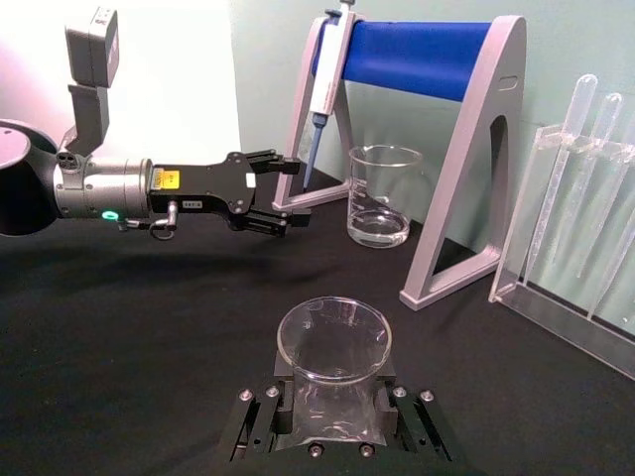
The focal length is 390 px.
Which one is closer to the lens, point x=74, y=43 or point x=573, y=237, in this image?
Point x=74, y=43
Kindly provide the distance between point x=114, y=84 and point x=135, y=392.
Approx. 0.783 m
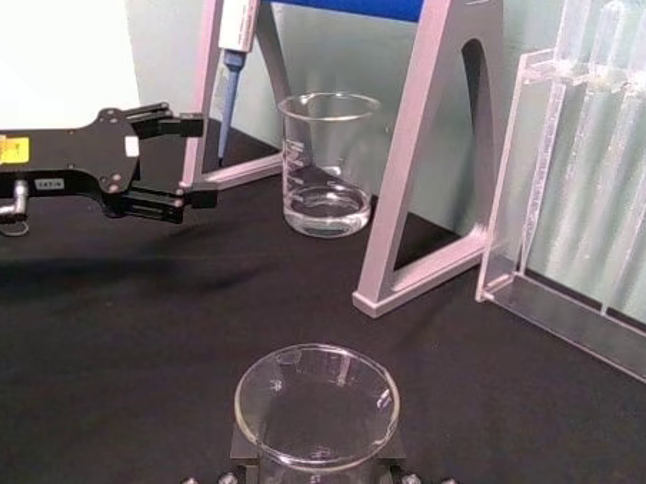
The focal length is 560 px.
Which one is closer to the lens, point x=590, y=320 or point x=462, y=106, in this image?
Point x=590, y=320
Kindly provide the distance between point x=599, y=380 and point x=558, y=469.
Approx. 0.087 m
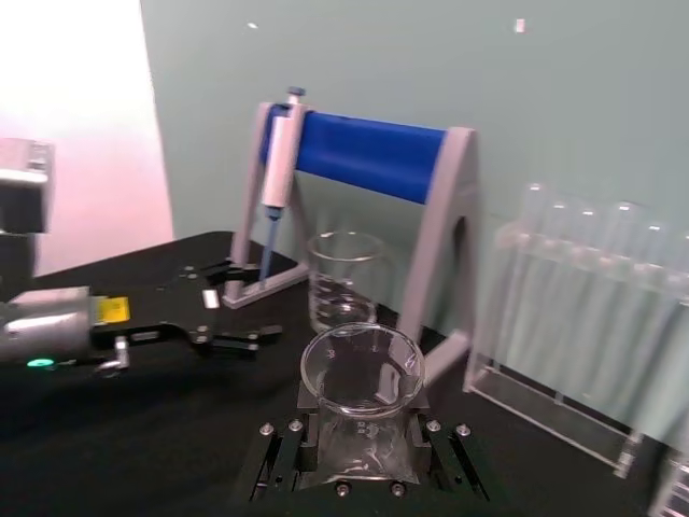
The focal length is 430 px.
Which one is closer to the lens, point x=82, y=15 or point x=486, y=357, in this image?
Point x=486, y=357
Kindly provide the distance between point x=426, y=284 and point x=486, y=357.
Approx. 0.133 m
